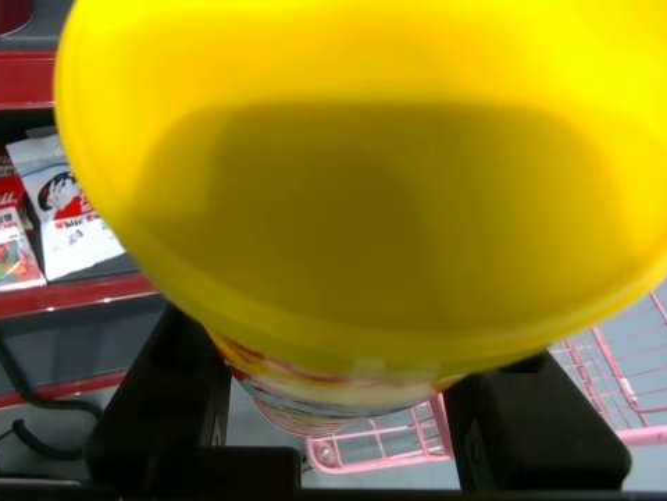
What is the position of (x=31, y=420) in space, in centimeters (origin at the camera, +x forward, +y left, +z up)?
(92.7, 65.5, -37.0)

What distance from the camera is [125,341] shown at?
1.001 meters

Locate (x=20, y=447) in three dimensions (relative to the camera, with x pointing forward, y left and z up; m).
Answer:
(0.911, 0.669, -0.421)

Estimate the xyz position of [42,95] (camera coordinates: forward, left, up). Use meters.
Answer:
(0.325, 0.220, 0.117)

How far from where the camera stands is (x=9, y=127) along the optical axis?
27.74 inches

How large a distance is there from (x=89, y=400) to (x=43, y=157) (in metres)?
0.578

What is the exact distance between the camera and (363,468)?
105.2cm

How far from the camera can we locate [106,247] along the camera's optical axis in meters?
0.666

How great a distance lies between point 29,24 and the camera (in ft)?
1.030

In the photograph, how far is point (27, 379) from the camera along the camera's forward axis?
36.23 inches

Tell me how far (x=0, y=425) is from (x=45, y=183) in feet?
2.006

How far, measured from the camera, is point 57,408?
36.73 inches

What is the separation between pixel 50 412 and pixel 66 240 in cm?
52.2

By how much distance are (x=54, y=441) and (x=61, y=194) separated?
60.2 cm

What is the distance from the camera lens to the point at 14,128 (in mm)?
708

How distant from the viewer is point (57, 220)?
2.120 ft
